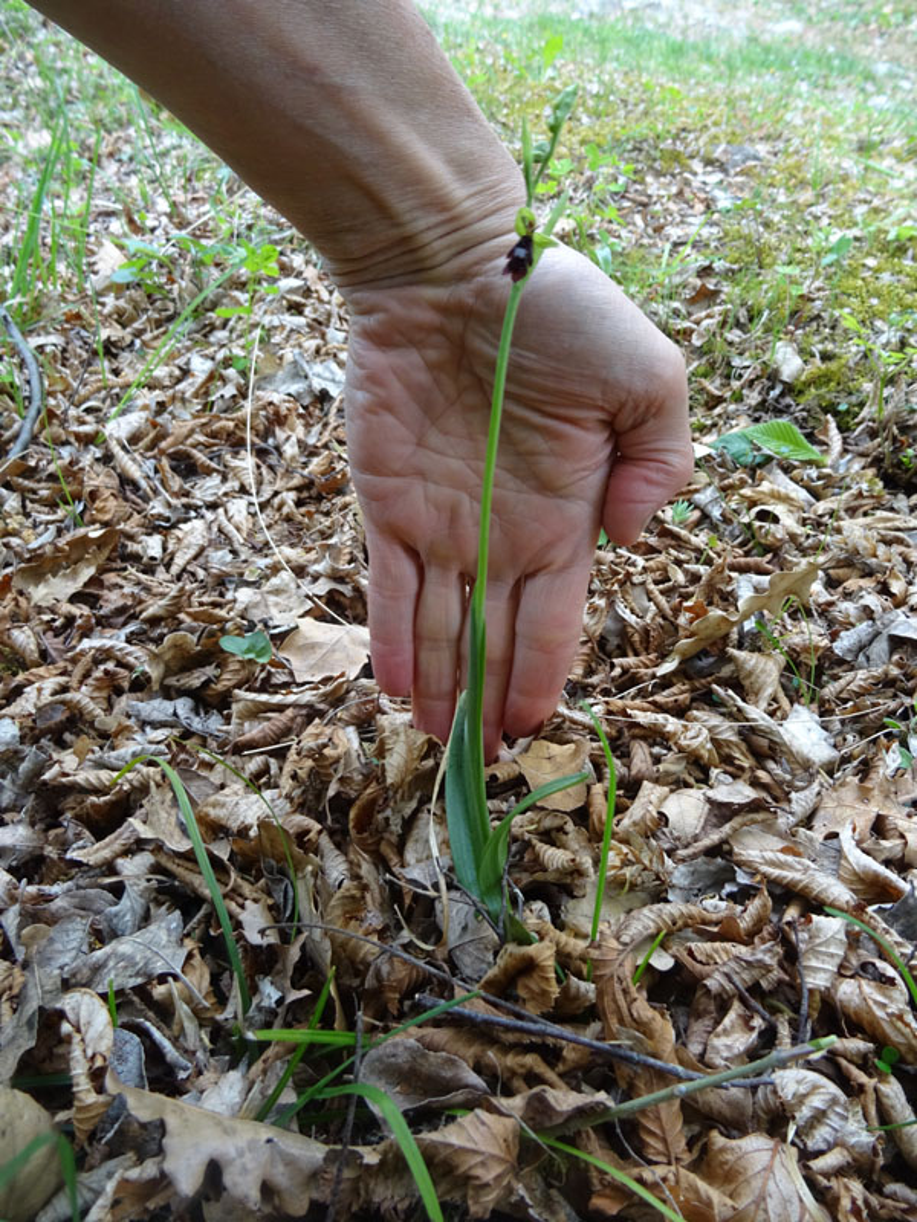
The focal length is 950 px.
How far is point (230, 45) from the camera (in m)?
0.345
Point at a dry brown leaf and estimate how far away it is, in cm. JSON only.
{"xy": [230, 1152], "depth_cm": 25.9}
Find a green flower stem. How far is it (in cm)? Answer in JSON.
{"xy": [486, 538], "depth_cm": 27.3}
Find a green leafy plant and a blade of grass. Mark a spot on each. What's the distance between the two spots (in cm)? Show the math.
Green leafy plant: pixel (471, 704), depth ≈ 29.1 cm
Blade of grass: pixel (204, 868), depth ≈ 31.0 cm
Difference in the image plane ≈ 10.3 cm
Depth difference = 31.0 - 29.1 = 1.9 cm
Total distance = √(difference in the image plane² + depth difference²) = √(10.3² + 1.9²) = 10.5 cm
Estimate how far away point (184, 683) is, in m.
0.460
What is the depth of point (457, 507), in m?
0.425
